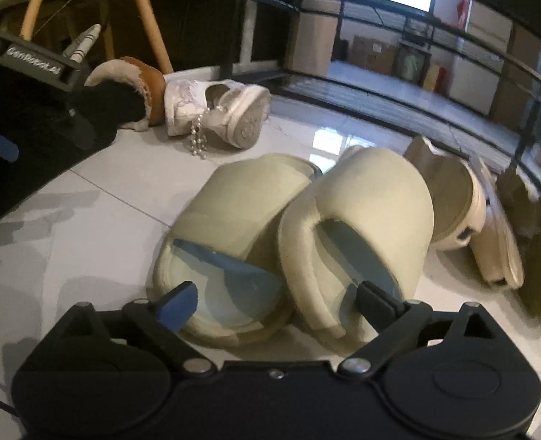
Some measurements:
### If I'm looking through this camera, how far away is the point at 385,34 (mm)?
Around 2198 mm.

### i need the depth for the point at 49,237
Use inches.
7.7 in or so.

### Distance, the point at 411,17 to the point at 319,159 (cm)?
They're about 29.3 cm apart.

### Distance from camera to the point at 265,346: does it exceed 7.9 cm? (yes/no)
Yes.

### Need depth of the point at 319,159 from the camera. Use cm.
Its depth is about 37.1 cm.

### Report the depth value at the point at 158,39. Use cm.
It's roughly 43.5 cm from the lens.

